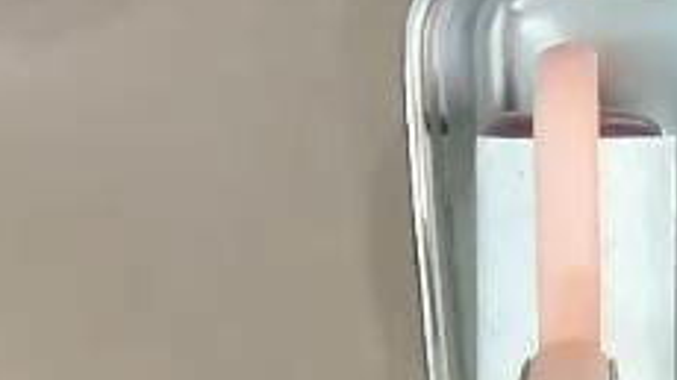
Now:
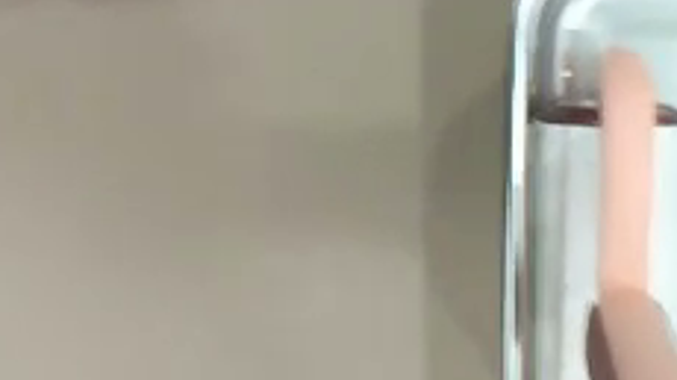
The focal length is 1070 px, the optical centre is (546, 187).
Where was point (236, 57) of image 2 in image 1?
[159, 89]
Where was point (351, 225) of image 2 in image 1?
[293, 261]
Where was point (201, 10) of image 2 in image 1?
[119, 42]
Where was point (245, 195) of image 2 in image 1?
[182, 235]
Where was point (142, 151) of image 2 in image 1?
[76, 195]
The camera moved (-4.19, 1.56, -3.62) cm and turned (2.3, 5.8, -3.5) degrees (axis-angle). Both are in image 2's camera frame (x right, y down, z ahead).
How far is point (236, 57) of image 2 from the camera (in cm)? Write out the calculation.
In image 1: (159, 89)
Lens distortion: too large to triangulate
Estimated depth ≈ 30.8 cm
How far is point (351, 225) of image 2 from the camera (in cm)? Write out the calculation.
In image 1: (293, 261)
Lens distortion: small
Without the rotation = (293, 261) rotated by (-2.3, -5.8, 3.5) degrees = (169, 288)
Disparity in x = 169 − 351 = -182 px
Pixels from centre = 169 − 546 = -377 px
Depth = (focal length × move right − pixels from centre × move ahead) ÷ disparity = (1070 × (-4.19) − (-377) × (-3.62)) ÷ (-182) = (-4483.3 − 1364.74) ÷ (-182) = -5848.04 ÷ (-182) = 32.1 cm
